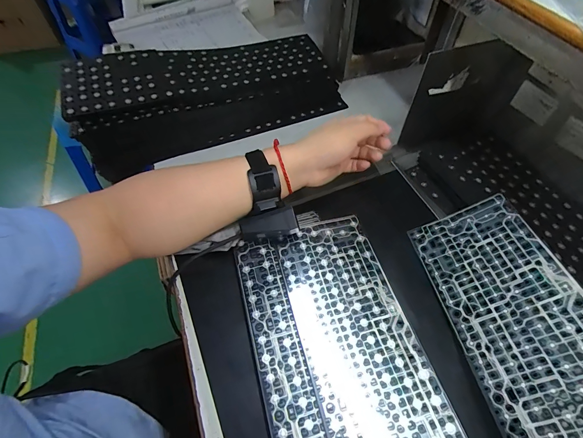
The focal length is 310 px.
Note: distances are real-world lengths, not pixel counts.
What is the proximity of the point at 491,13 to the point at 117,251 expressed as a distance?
0.466m

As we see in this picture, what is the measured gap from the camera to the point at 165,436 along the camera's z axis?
476 mm

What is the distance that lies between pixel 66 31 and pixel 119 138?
1.923m

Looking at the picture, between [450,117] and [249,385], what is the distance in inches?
18.13

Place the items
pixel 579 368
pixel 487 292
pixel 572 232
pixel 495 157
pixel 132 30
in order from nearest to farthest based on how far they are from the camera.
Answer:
pixel 579 368, pixel 487 292, pixel 572 232, pixel 495 157, pixel 132 30

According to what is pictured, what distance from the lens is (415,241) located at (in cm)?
41.9

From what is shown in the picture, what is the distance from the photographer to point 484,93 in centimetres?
45.7

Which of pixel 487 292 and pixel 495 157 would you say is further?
pixel 495 157

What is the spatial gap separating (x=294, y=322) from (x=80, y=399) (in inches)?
15.10

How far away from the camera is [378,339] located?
33.6cm

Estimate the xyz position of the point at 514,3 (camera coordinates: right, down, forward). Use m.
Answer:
(0.198, -0.191, 0.278)

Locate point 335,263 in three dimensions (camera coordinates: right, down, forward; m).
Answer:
(0.054, 0.055, 0.387)

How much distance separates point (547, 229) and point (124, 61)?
0.669 m

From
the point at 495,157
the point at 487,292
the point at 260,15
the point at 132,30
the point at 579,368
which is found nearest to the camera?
the point at 579,368

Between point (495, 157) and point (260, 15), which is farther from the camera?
point (260, 15)

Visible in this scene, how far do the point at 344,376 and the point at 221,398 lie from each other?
0.123 m

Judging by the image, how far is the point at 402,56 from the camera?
2.297 feet

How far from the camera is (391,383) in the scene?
1.023 ft

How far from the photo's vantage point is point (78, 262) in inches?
12.18

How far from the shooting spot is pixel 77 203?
1.095 ft

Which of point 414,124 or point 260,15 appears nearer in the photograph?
point 414,124

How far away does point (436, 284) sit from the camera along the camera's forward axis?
0.380 m

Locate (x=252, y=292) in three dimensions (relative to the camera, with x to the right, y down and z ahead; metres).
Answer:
(-0.046, 0.086, 0.367)
